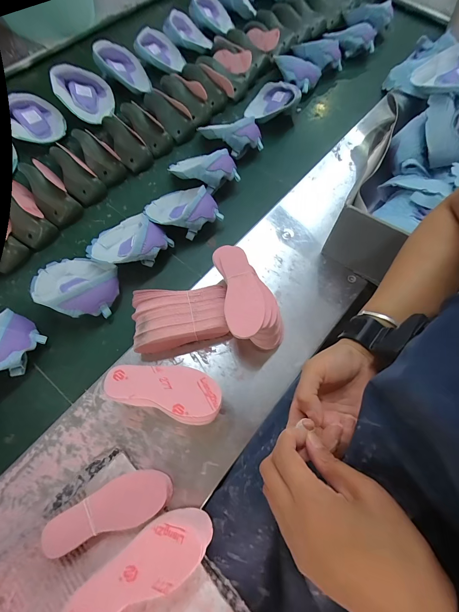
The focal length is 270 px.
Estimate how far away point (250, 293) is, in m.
0.41
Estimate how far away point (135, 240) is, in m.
0.49
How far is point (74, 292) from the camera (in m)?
0.45
